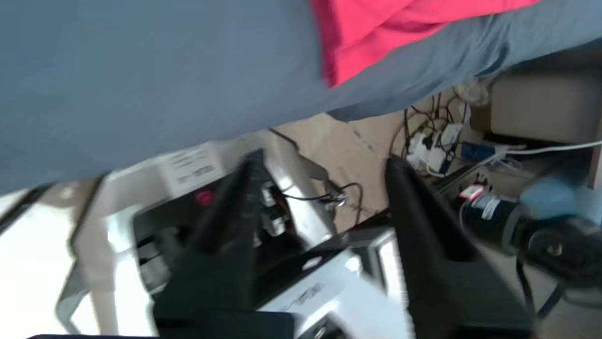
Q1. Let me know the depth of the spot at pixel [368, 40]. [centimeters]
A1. About 29.7 cm from the camera.

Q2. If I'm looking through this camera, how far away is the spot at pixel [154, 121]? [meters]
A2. The depth is 0.211 m.

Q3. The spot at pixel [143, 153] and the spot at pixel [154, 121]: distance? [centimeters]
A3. The distance is about 2.7 cm.

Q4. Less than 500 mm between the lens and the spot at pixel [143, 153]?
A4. Yes

